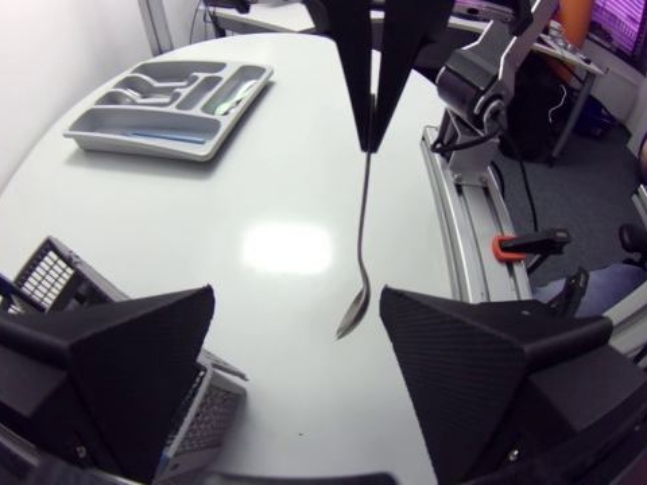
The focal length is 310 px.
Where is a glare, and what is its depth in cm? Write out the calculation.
Position in the image: (282, 248)
Opposite edges: (241, 246), (330, 251)
Apparent size = √((330 - 241)² + (251 - 246)²) = 89 px
Physical size ≈ 10.1 cm
Depth = focal length × physical size / apparent size = 310 × 10.1 / 89 = 35.2 cm
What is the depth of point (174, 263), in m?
0.34
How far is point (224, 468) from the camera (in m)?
0.20
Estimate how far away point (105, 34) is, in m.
0.76
